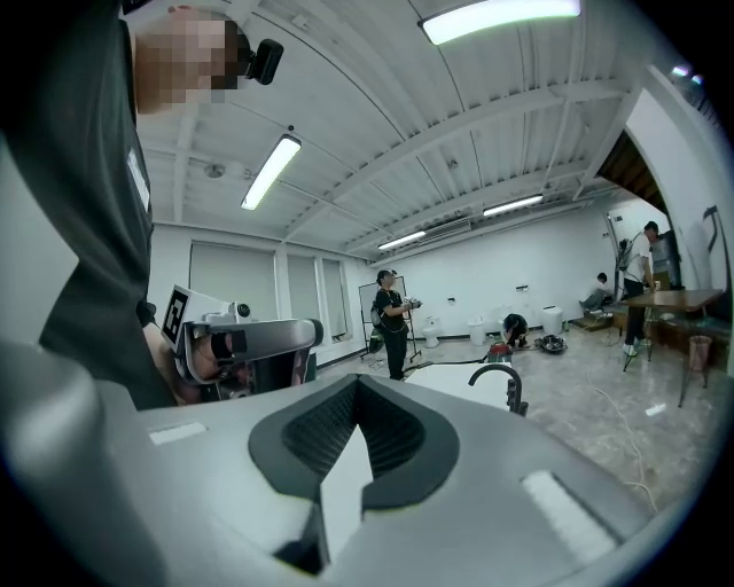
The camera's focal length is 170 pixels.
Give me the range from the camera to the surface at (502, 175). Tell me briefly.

Roughly 2.19 m from the viewpoint.

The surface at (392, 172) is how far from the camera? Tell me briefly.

Depth: 2.19 m.

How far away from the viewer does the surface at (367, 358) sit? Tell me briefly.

Approximately 3.99 m.

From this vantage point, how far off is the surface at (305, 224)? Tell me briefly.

Around 2.88 m.

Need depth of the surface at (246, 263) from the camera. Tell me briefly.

Maybe 3.00 m.

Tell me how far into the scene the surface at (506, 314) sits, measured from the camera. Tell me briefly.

Roughly 3.54 m from the viewpoint.

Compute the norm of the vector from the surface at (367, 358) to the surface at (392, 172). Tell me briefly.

Close to 3.80 m.

